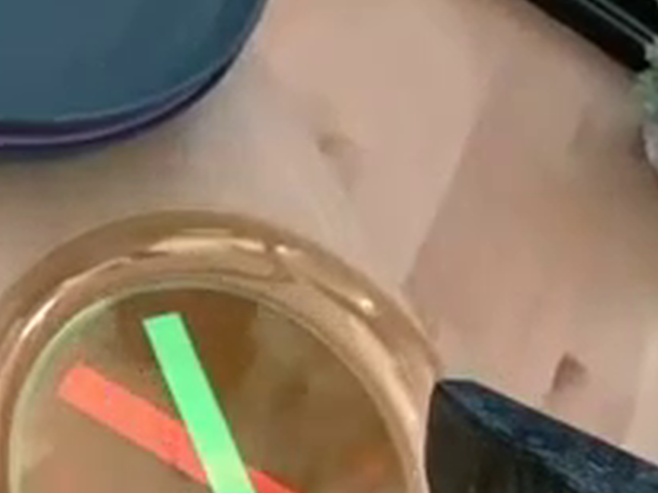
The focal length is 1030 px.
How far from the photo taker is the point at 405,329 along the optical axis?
0.331m

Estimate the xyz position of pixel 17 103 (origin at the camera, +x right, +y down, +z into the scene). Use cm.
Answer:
(-9.0, -4.2, 28.8)

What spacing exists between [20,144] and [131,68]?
0.049 metres

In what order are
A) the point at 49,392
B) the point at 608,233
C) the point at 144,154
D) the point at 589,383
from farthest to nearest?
the point at 608,233 > the point at 589,383 > the point at 144,154 > the point at 49,392

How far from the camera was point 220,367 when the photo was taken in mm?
311

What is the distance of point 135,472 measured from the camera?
0.282 m

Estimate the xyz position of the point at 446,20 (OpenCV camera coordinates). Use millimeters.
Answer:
(71, -146, 698)

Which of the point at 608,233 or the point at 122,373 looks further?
the point at 608,233

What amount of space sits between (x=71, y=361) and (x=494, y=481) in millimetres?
211

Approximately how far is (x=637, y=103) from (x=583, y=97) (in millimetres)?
46

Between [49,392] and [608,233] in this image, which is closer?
[49,392]

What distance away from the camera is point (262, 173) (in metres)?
0.358

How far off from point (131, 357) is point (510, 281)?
343 millimetres

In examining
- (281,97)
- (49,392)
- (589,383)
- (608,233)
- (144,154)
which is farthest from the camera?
(608,233)

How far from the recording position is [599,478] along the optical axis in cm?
8.7

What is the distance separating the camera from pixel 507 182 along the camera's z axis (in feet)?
2.111

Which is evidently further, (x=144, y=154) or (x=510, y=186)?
(x=510, y=186)

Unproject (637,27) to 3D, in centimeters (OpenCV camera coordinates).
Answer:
(20.4, -15.0, 76.4)

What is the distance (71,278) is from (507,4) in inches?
20.17

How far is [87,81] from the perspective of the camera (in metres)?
0.304

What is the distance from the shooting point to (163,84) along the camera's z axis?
0.313m

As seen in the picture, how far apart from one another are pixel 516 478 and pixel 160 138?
269 mm

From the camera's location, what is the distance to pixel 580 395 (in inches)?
23.04
